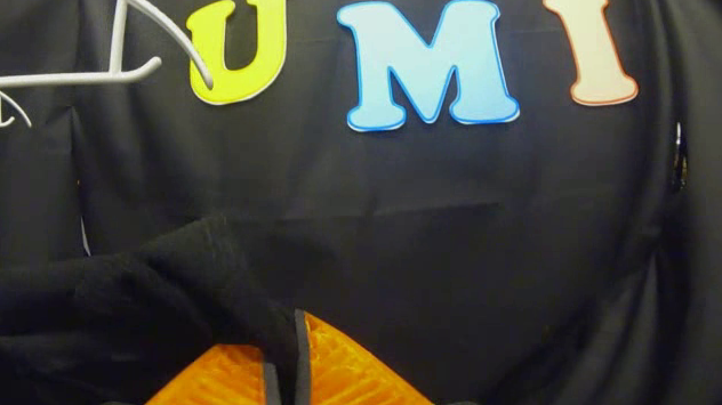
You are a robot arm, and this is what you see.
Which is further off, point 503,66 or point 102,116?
point 102,116
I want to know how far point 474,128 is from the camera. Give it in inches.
27.3 inches
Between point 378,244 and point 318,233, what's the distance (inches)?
5.1 inches
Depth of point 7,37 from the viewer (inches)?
28.0 inches
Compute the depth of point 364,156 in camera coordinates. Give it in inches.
28.7 inches
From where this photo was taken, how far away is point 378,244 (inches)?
29.1 inches
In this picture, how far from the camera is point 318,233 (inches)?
29.7 inches
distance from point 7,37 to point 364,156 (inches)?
54.9 inches
